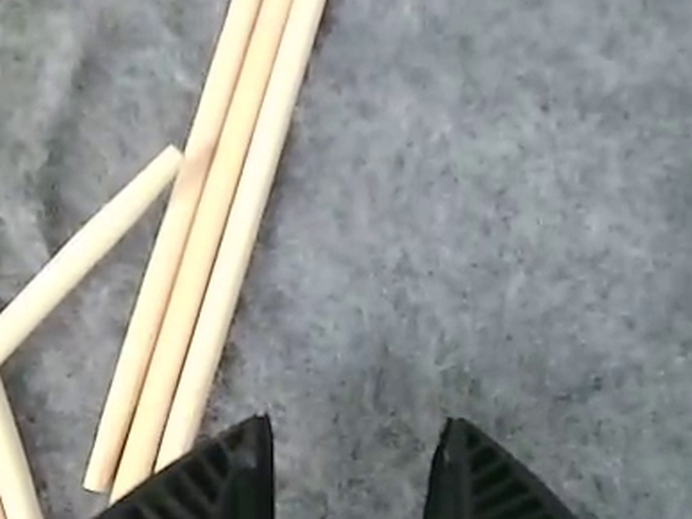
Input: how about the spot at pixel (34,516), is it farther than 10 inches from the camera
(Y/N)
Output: N
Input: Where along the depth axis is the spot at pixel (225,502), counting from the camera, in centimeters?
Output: 10.5
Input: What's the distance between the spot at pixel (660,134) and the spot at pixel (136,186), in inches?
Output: 3.6
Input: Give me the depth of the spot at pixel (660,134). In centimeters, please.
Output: 14.1
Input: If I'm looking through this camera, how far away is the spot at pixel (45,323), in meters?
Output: 0.146
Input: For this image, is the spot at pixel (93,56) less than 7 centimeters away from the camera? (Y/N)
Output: N
